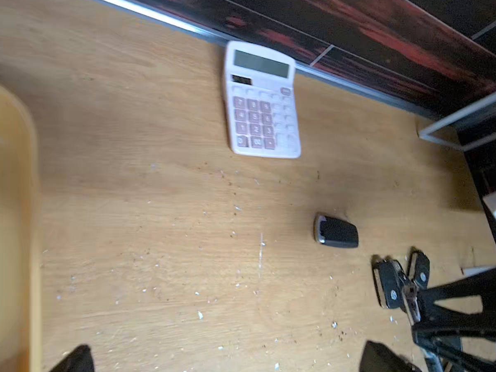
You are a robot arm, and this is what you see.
how far is the hand from the white calculator located at x=260, y=70 at the finger tips
Measure in inches. Digits only.
15.5
Fingertips: closer than 9 inches to the black key fob located at x=334, y=232? (yes/no)
no
